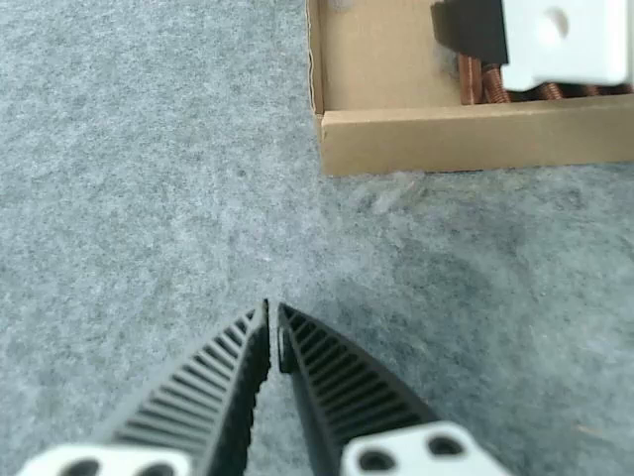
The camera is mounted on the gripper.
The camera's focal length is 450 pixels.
Prompt: Of the box located at (467, 138) and the point at (53, 36), which sits deeper in the scene?
Response: point at (53, 36)

Prompt: Give me the depth of the point at (220, 214). Give it in cm. Just the number.
Response: 19.7

Prompt: How far back from the lens is the point at (15, 106)? Give it in cm. Just the number.
Response: 23.3

Prompt: If I'm looking through this camera, how far away is the point at (310, 124)? Give it in cm. Just the number.
Response: 21.4

